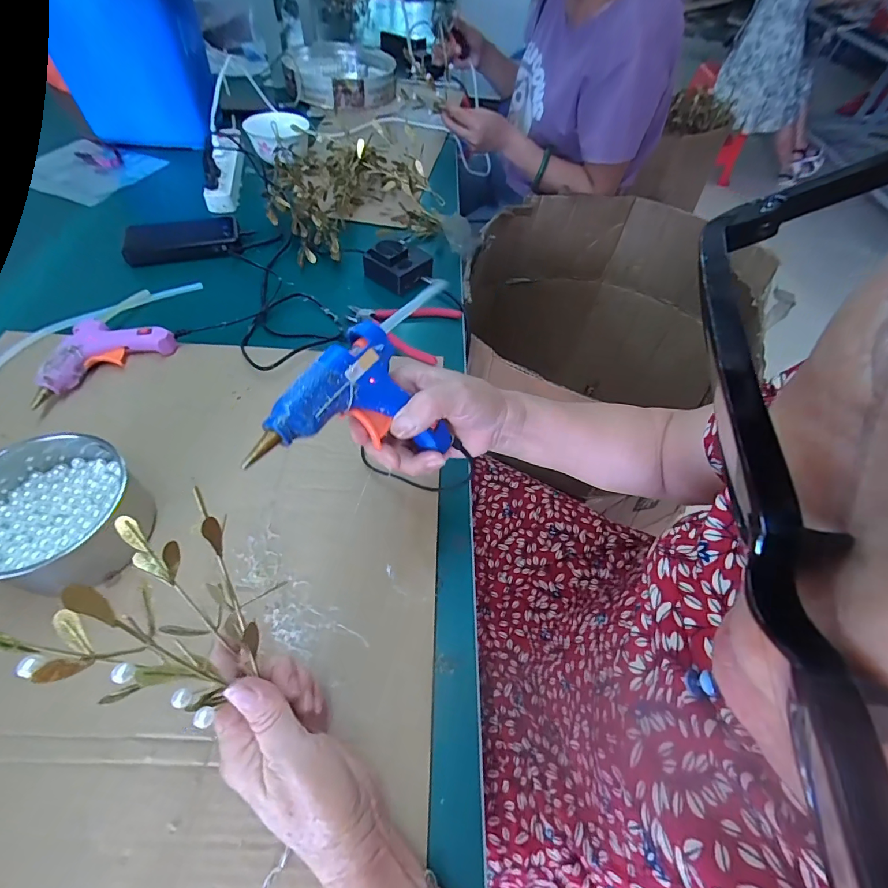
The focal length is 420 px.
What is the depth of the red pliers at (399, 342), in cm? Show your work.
Edges: (365, 309), (458, 320)
Physical span across the view ≈ 12.5 cm
Span in the image = √((458 − 365)² + (320 − 309)²) = 94 px
Depth = focal length × physical span / span in the image = 420 × 12.5 / 94 = 55.9 cm
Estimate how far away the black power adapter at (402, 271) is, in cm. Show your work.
Edges: (363, 267), (433, 267)
Physical span across the view ≈ 10.4 cm
Span in the image = 433 − 363 = 70 px
Depth = focal length × physical span / span in the image = 420 × 10.4 / 70 = 62.4 cm
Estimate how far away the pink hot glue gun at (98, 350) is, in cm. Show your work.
Edges: (32, 402), (177, 346)
Physical span across the view ≈ 17.9 cm
Span in the image = √((177 − 32)² + (402 − 346)²) = 155 px
Depth = focal length × physical span / span in the image = 420 × 17.9 / 155 = 48.5 cm
